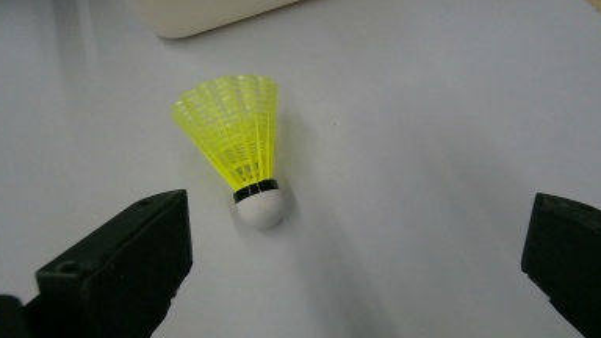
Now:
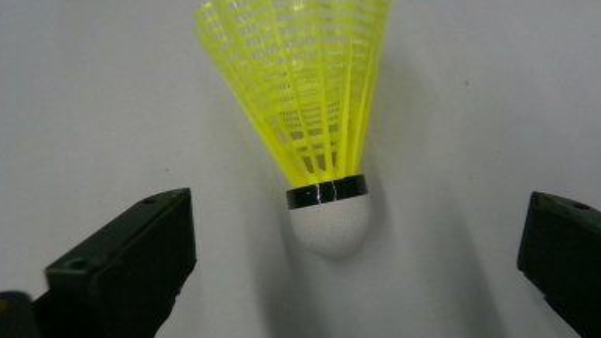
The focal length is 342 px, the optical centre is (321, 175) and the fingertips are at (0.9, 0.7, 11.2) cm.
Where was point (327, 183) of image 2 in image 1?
[254, 184]
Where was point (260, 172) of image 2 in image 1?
[217, 192]
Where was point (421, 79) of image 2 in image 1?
[308, 125]
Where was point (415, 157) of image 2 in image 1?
[309, 169]
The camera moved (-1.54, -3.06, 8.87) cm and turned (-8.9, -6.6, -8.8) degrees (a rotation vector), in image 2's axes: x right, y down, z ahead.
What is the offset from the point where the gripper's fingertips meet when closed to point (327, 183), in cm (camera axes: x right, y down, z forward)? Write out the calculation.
Same point in image 1: (254, 184)
Lens distortion: small
Corrected for the turn = (254, 184) rotated by (8.9, 6.6, 8.8) degrees = (297, 124)
Parallax in y = 124 - 183 = -59 px
Pixels from centre = 124 - 175 = -51 px
Depth = (focal length * move down - pixels from centre * move ahead) / parallax = (342 * (-3.06) - (-51) * 8.87) / (-59) = (-1046.52 - (-452.37)) / (-59) = -594.15 / (-59) = 10.1 cm
Right of the camera = (x - centre x) * depth / focal length = (327 - 321) * 10.1 / 342 = 0.2 cm
Down from the camera = (y - centre y) * depth / focal length = (183 - 175) * 10.1 / 342 = 0.2 cm
From the fingertips = (right, down, depth) - fingertips = (0.2, 0.2, 10.1) - (0.9, 0.7, 11.2) = (-0.7, -0.5, -1.1) cm
If I closed now, would that point be between the fingertips? yes
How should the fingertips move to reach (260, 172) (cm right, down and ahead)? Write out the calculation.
Same point in image 1: (217, 192)
Lens distortion: small
Corrected for the turn = (217, 192) rotated by (8.9, 6.6, 8.8) degrees = (261, 126)
Parallax in y = 126 - 172 = -46 px
Pixels from centre = 126 - 175 = -49 px
Depth = (focal length * move down - pixels from centre * move ahead) / parallax = (342 * (-3.06) - (-49) * 8.87) / (-46) = (-1046.52 - (-434.63)) / (-46) = -611.89 / (-46) = 13.3 cm
Right of the camera = (x - centre x) * depth / focal length = (260 - 321) * 13.3 / 342 = -2.4 cm
Down from the camera = (y - centre y) * depth / focal length = (172 - 175) * 13.3 / 342 = -0.1 cm
From the fingertips = (right, down, depth) - fingertips = (-2.4, -0.1, 13.3) - (0.9, 0.7, 11.2) = (-3.3, -0.8, 2.1) cm
If I closed now, would that point be between the fingertips? no
